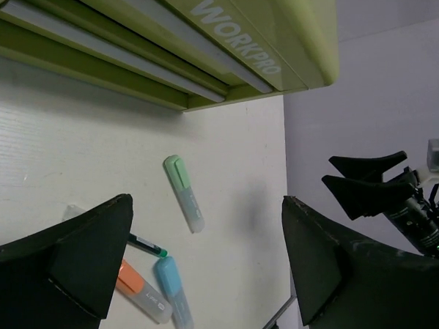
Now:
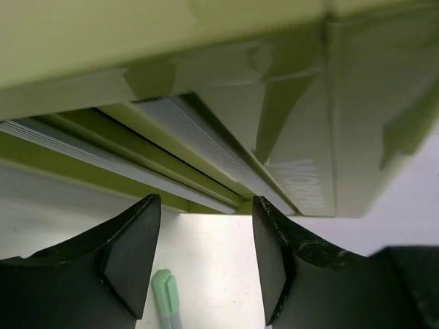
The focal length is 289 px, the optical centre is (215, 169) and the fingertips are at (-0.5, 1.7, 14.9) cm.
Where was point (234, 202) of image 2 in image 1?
[223, 91]
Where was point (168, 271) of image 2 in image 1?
[176, 156]
